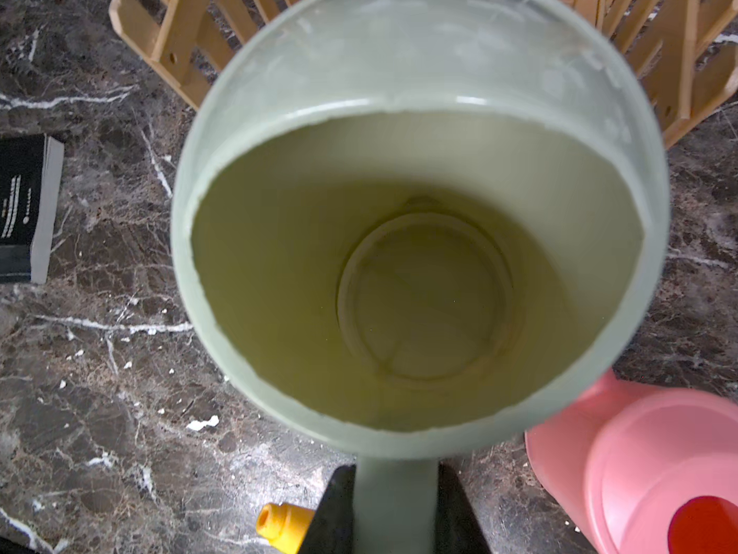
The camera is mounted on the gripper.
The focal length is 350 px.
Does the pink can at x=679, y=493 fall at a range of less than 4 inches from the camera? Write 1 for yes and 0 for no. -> 0
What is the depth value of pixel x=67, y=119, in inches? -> 16.2 inches
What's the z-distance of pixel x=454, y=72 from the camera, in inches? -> 2.4 inches
